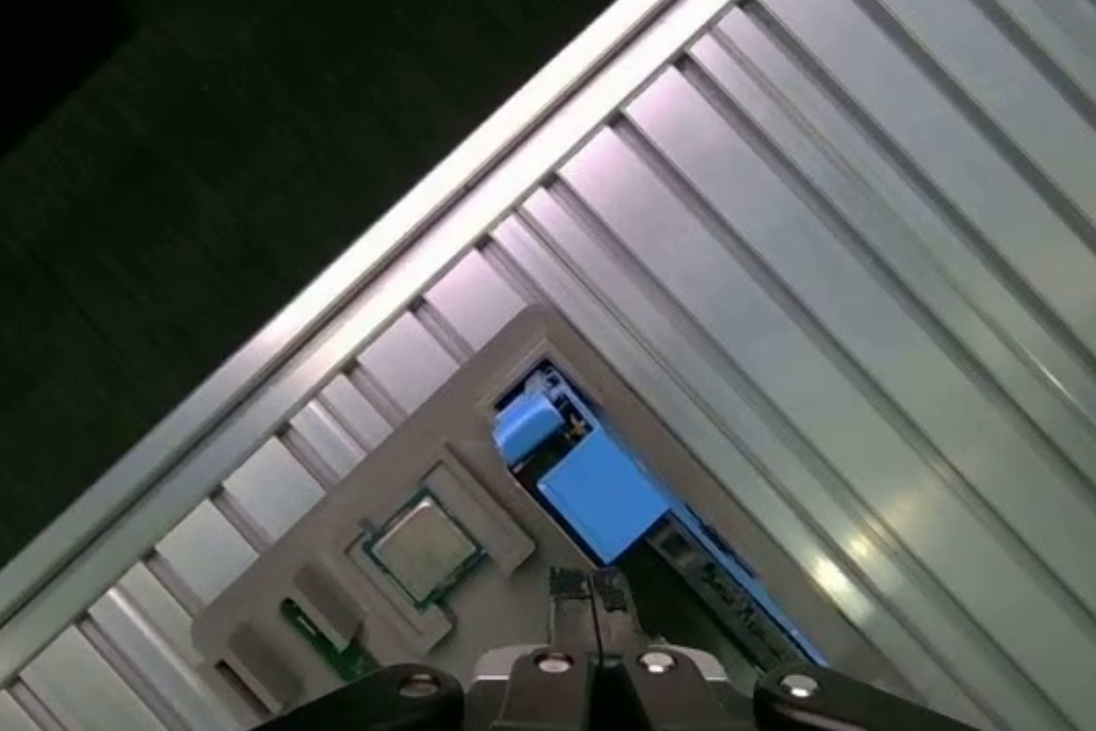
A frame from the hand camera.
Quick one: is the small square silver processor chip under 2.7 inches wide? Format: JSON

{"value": true}

